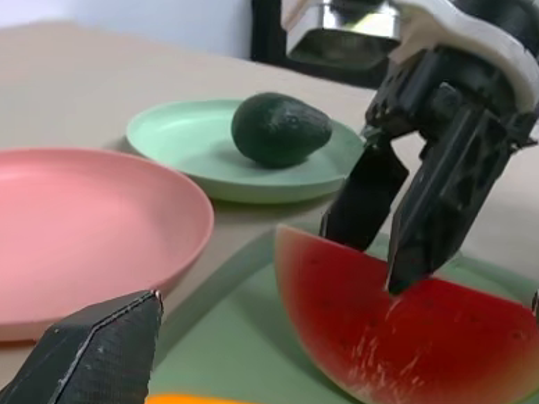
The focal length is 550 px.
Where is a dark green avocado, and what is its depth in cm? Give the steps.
Position in the image: (277, 129)
Endpoints: (237, 111), (315, 150)
Apparent size = √((315 - 237)² + (150 - 111)²) = 87 px
Real size ≈ 6.4 cm
Depth = focal length · real size / apparent size = 550 · 6.4 / 87 = 40.5 cm
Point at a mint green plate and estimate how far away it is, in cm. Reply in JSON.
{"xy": [184, 136], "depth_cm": 46.4}
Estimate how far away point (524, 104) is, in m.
0.216
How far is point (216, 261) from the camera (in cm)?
31.0
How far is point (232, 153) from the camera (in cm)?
44.4
